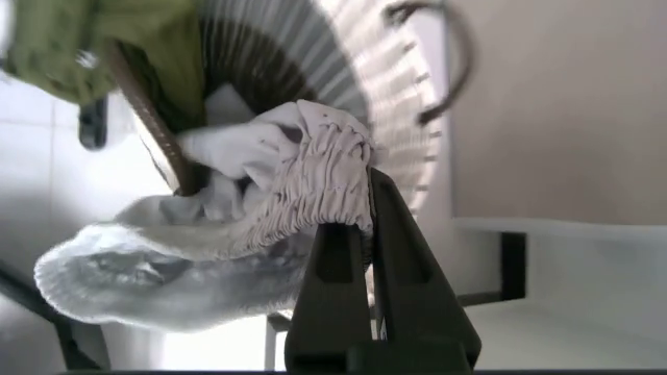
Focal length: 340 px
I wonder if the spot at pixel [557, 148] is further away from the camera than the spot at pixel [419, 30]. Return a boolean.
False
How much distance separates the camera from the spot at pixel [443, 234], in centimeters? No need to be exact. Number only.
100
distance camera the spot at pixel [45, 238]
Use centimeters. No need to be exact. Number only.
61
